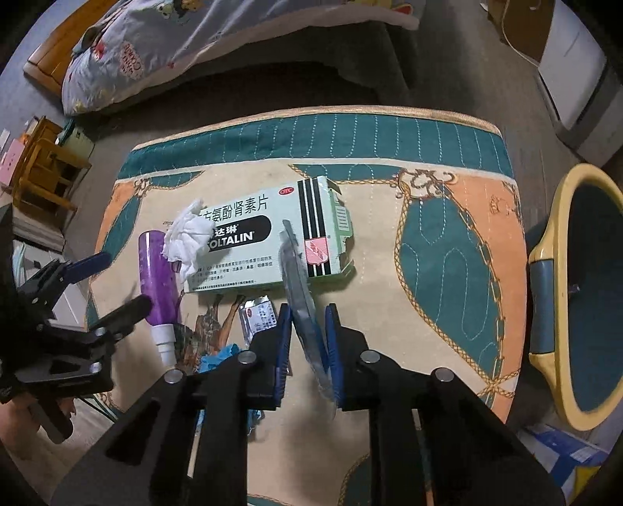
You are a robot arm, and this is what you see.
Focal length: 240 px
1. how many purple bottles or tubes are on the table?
just one
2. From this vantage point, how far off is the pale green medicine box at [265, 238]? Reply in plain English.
The camera sees the pale green medicine box at [265, 238] at a depth of 0.164 m.
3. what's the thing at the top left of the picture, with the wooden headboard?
a bed
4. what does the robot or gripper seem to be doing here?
it seems to be picking up or moving a thin, shiny plastic-looking item at the table.
